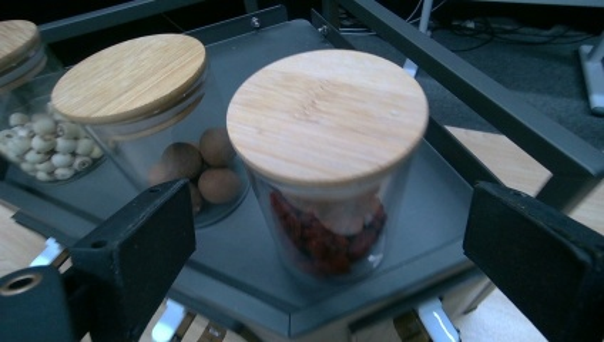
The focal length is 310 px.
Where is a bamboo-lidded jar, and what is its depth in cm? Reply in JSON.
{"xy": [131, 91], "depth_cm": 12.4}
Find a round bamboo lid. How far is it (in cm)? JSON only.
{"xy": [22, 53], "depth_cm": 17.0}
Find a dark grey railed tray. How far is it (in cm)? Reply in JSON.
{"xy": [252, 284], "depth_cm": 15.7}
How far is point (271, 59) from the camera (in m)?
0.297
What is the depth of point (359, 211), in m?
0.103
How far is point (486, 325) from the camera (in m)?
0.238
